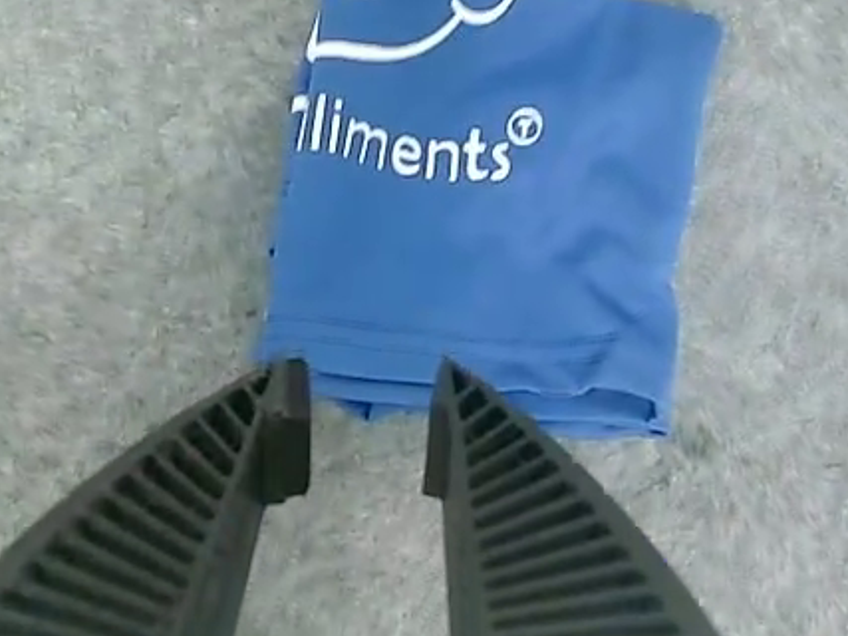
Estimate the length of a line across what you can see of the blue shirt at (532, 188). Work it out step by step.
True size ≈ 13.8 cm
Endpoints: (288, 156), (685, 209)
Size in the image = √((685 − 288)² + (209 − 156)²) = 401 px
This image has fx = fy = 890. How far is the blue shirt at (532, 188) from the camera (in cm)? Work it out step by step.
Distance from the camera = focal length × true size / size in the image = 890 × 13.8 / 401 = 30.6 cm
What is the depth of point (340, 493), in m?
0.32
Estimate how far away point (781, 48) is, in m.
0.36
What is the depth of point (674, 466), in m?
0.33
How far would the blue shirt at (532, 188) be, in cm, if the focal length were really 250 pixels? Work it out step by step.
Distance from the camera = focal length × true size / size in the image = 250 × 13.8 / 401 = 8.6 cm
